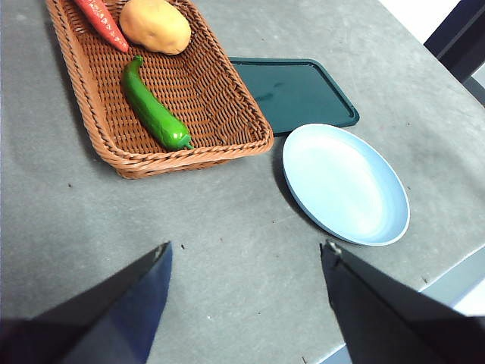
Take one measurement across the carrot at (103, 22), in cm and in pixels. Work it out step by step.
Physical size ≈ 2.5 cm
Opposite edges: (95, 29), (112, 17)
Apparent size = sqrt((112 - 95)^2 + (29 - 17)^2) = 21 px
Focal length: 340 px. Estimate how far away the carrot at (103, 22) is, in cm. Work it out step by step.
Depth = focal length * physical size / apparent size = 340 * 2.5 / 21 = 40.5 cm
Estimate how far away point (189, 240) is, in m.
0.350
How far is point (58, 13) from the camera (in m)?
0.375
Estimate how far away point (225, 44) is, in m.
0.589
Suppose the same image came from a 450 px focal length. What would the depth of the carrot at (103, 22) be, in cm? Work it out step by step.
Depth = focal length * physical size / apparent size = 450 * 2.5 / 21 = 53.6 cm
